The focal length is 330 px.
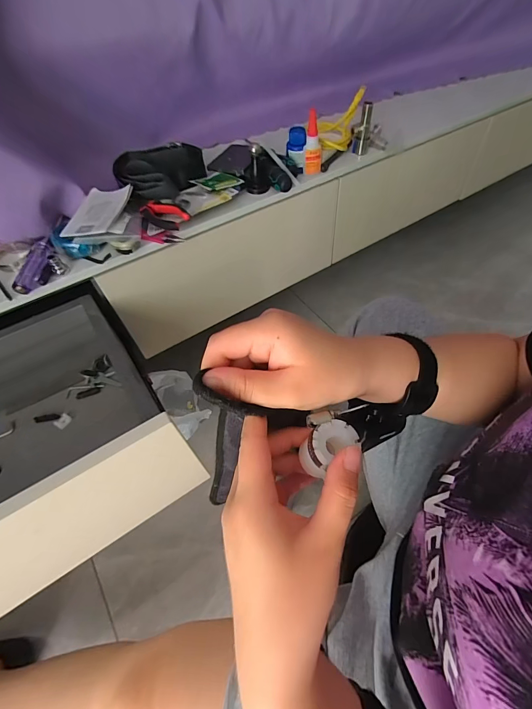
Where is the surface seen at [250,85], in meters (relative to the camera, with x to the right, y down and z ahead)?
(-0.026, -0.589, 0.747)

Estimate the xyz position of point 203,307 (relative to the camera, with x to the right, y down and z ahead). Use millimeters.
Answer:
(-124, -98, 722)

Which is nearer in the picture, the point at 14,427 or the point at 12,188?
the point at 12,188

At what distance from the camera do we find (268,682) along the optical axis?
0.150m

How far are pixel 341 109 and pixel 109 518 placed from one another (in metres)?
1.095

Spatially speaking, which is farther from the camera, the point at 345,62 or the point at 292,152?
the point at 345,62

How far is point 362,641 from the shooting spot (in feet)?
1.096

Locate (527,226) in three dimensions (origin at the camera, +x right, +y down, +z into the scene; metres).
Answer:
(1.053, -0.507, 1.253)

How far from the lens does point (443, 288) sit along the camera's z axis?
42.42 inches

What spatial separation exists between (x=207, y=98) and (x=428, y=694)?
3.204 feet

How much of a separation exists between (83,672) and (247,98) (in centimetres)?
107.1

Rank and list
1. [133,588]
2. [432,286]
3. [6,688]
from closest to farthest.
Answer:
1. [6,688]
2. [133,588]
3. [432,286]

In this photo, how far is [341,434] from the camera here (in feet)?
0.679

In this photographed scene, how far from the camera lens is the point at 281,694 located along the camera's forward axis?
0.485 feet

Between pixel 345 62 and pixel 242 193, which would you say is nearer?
pixel 242 193

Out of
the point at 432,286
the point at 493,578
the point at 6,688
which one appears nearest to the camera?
the point at 493,578

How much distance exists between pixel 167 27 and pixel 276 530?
808mm

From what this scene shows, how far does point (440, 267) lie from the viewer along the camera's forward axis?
44.76 inches

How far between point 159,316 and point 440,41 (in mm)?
1077

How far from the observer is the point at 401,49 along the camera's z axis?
33.55 inches

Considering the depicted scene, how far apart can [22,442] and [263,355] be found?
1.849 feet

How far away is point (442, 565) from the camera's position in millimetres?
208

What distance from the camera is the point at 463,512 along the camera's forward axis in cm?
20.8
